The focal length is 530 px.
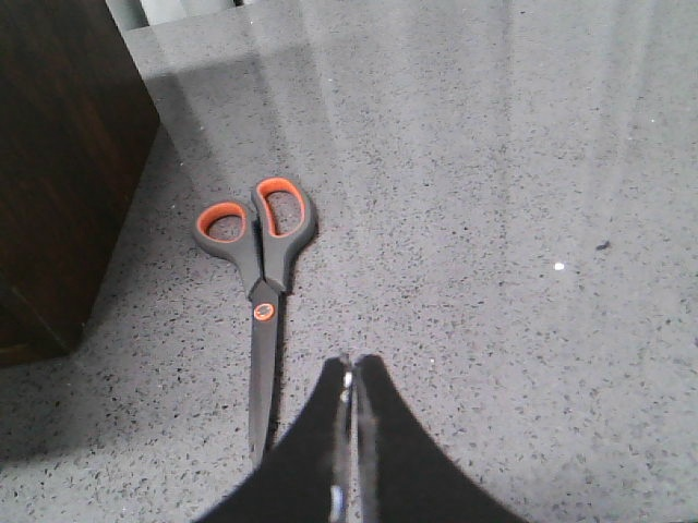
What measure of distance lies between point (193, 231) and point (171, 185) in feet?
0.26

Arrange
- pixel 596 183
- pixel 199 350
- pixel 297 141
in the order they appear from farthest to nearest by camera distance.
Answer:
pixel 297 141 > pixel 596 183 > pixel 199 350

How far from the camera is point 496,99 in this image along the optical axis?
40.8cm

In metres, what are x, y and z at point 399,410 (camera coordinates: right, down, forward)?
(0.008, 0.026, 0.088)

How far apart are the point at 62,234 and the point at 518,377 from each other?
0.25 m

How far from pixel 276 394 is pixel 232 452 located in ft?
0.10

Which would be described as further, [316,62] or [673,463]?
[316,62]

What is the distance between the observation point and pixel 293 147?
411 millimetres

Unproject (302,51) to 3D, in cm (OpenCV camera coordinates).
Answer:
(-5.1, -19.9, 53.8)

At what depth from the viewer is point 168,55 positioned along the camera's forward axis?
1.948 ft

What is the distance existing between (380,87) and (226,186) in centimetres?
16.1

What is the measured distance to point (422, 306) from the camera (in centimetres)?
27.6

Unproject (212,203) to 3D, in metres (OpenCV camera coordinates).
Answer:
(-0.099, -0.033, 0.375)

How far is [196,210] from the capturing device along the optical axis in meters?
0.37

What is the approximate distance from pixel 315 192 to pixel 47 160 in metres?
0.16

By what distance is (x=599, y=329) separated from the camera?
0.25 metres

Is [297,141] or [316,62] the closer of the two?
[297,141]

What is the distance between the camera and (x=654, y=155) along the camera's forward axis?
329mm

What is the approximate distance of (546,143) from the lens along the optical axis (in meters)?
0.36

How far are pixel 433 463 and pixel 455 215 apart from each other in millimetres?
261

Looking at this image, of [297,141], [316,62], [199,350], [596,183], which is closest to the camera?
[199,350]

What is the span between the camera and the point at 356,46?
0.52 m

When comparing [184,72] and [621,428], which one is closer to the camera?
[621,428]
